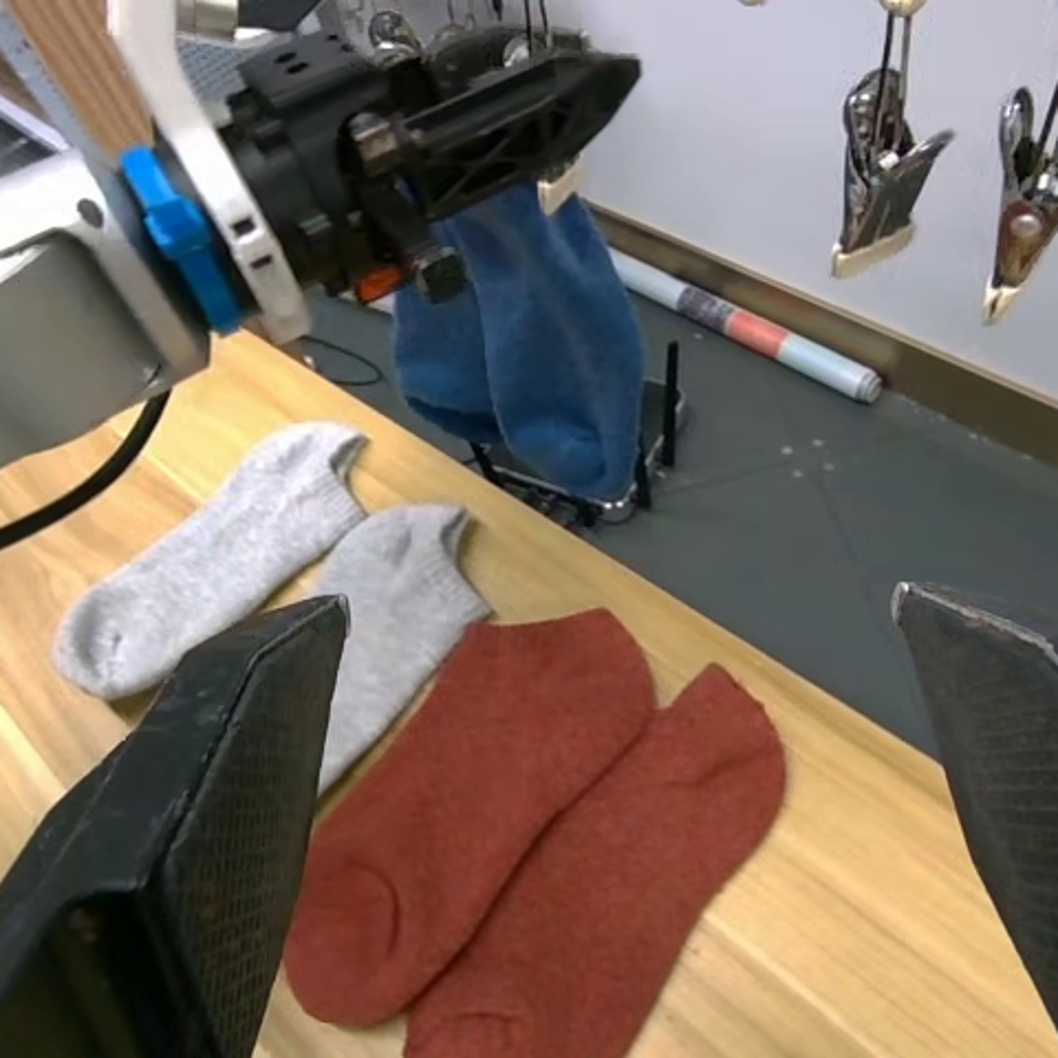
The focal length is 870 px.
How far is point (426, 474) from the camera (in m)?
0.45
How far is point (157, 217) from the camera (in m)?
0.20
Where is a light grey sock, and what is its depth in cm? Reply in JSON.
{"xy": [287, 505], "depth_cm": 44.9}
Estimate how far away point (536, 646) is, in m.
0.38
